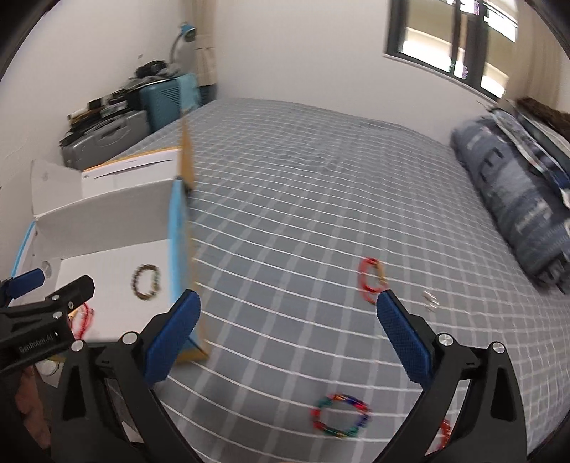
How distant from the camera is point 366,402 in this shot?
19.7 cm

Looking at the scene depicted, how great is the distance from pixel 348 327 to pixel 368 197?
37.7 cm

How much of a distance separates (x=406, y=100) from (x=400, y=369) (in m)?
1.157

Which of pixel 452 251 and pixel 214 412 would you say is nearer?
pixel 214 412

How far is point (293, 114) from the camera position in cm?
96.2

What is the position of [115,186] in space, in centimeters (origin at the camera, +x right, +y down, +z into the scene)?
(-45.6, -11.9, 42.4)

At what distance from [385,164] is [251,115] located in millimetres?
667

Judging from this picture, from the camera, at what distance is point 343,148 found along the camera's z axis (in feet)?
2.556

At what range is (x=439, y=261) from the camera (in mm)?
384

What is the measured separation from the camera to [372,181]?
62.0 centimetres

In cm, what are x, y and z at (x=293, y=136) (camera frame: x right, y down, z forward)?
(1.0, -38.8, 82.8)

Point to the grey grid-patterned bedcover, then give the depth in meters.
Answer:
(321, 199), 0.511 meters

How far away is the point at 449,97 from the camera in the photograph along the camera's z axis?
2.443 feet

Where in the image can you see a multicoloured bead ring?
(340, 415)

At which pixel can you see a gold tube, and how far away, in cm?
(371, 280), 33.8 cm

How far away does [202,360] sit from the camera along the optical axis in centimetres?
22.5

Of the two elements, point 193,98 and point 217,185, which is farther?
point 193,98

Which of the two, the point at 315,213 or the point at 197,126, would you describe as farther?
the point at 197,126

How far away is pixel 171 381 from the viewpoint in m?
0.192

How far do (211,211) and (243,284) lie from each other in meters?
0.196
